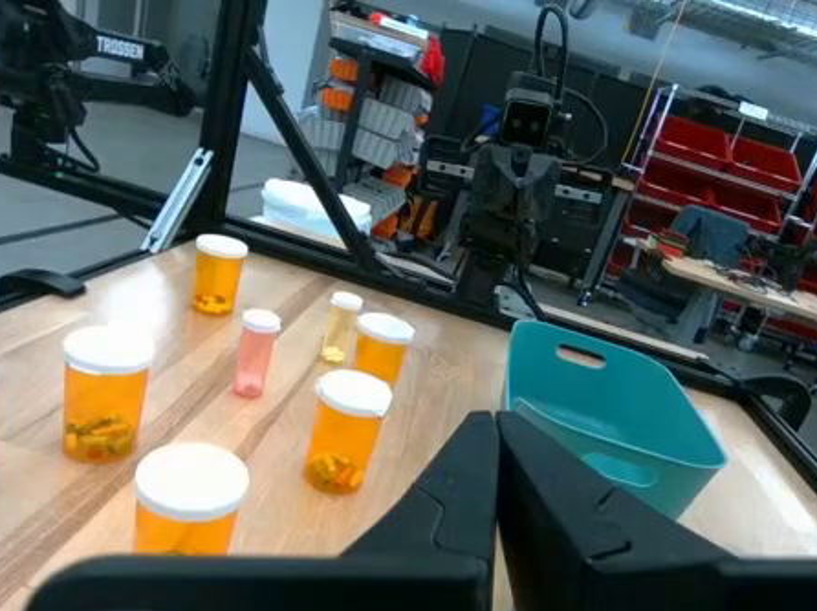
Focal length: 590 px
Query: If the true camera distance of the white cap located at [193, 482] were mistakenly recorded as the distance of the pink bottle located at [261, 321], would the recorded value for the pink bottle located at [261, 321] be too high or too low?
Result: too low
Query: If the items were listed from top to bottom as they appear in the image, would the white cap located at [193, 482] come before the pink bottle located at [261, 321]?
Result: no
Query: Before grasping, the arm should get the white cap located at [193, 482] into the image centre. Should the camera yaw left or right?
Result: left
